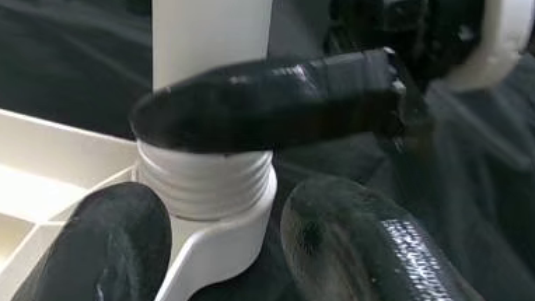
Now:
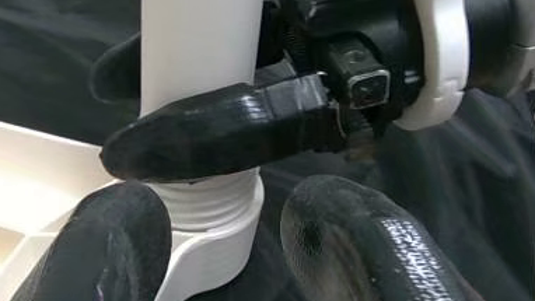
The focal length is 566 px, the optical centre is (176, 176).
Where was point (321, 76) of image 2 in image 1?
moved
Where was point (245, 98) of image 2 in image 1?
moved
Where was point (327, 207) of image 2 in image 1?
on the gripper
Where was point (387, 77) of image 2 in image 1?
moved
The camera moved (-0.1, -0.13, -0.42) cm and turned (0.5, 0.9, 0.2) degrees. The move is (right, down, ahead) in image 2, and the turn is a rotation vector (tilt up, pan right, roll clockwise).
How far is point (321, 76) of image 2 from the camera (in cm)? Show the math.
In image 1: it moved, so can't triangulate
Estimated depth: about 16.9 cm
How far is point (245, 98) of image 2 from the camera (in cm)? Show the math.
In image 1: it moved, so can't triangulate
Estimated depth: about 16.1 cm
